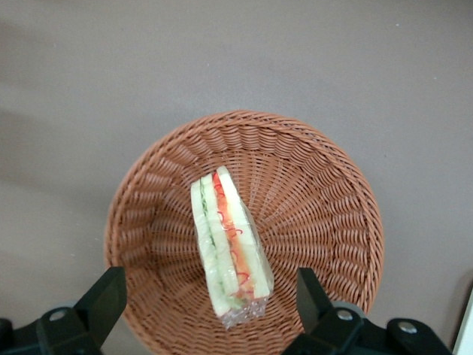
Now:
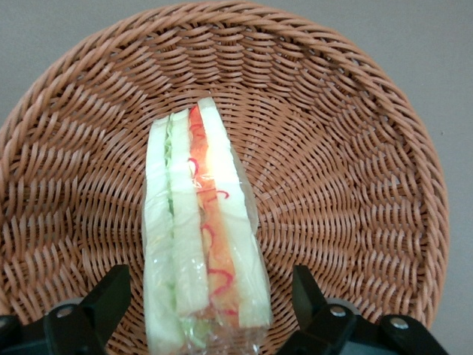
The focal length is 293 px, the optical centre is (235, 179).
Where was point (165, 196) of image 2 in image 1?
[209, 237]
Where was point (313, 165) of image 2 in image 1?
[295, 195]
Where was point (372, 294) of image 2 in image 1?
[344, 272]
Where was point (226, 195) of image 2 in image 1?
[241, 232]
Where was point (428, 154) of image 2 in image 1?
[362, 184]
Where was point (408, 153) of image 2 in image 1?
[350, 184]
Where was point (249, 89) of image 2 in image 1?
[247, 151]
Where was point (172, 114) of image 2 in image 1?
[202, 178]
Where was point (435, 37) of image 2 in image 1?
[371, 91]
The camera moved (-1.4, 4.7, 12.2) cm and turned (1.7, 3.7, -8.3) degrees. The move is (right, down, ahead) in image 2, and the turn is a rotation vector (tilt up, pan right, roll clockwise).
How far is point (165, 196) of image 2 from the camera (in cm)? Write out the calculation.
In image 1: (209, 237)
Lens distortion: small
Corrected for the turn = (209, 237) rotated by (-1.7, -3.7, 8.3) degrees = (181, 241)
Shift in y = 241 − 196 = 45 px
Pixels from centre = 241 − 179 = 62 px
Depth = (focal length × move down − pixels from centre × move ahead) ÷ shift = (293 × 4.7 − 62 × 12.2) ÷ 45 = (1377.1 − 756.4) ÷ 45 = 620.7 ÷ 45 = 13.8 cm
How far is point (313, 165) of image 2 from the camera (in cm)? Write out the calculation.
In image 1: (295, 195)
Lens distortion: small
Corrected for the turn = (295, 195) rotated by (-1.7, -3.7, 8.3) degrees = (272, 211)
Shift in y = 211 − 165 = 46 px
Pixels from centre = 211 − 179 = 32 px
Depth = (focal length × move down − pixels from centre × move ahead) ÷ shift = (293 × 4.7 − 32 × 12.2) ÷ 46 = (1377.1 − 390.4) ÷ 46 = 986.7 ÷ 46 = 21.4 cm
